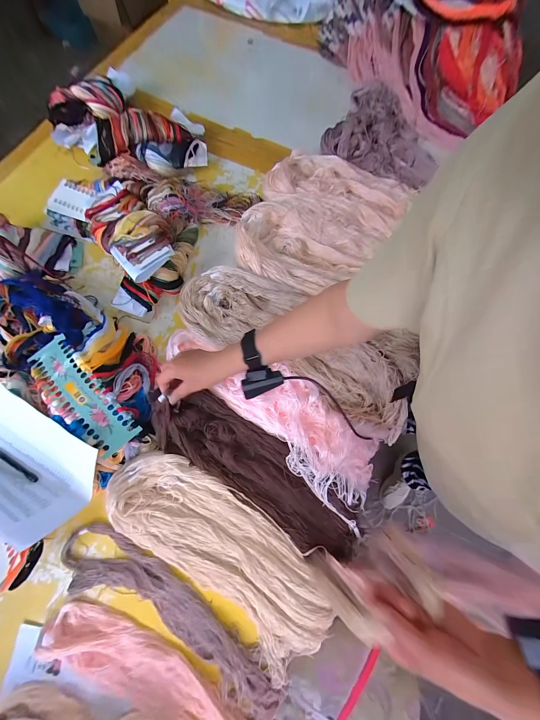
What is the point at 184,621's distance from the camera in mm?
458

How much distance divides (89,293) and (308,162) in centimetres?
67.9

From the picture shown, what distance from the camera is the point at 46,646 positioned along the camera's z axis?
432 mm

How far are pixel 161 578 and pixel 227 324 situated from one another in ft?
1.627

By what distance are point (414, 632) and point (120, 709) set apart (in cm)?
51.3

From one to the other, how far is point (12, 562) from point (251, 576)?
1.257 ft

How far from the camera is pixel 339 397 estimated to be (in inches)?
20.63

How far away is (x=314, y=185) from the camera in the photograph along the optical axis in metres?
0.676

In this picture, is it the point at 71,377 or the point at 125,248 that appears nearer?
the point at 71,377

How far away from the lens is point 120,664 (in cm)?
44.1

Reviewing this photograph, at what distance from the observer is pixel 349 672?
55.6cm

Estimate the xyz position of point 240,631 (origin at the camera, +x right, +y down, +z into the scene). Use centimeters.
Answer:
(-5.1, 47.7, 45.6)

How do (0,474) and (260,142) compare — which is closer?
(0,474)

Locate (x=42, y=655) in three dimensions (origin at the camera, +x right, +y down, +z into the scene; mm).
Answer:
(-374, 485, 427)

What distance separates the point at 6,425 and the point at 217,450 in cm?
43.4

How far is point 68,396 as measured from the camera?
471mm

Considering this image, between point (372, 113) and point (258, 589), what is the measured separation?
130.9 cm

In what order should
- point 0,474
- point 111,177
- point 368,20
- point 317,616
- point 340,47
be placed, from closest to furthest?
point 317,616 < point 0,474 < point 111,177 < point 368,20 < point 340,47

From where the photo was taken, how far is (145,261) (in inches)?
22.14

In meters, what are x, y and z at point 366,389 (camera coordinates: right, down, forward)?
(0.193, 0.058, 0.518)

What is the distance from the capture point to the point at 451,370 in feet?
0.704

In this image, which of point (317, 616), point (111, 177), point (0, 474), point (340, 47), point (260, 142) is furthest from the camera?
point (340, 47)

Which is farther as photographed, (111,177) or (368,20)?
(368,20)
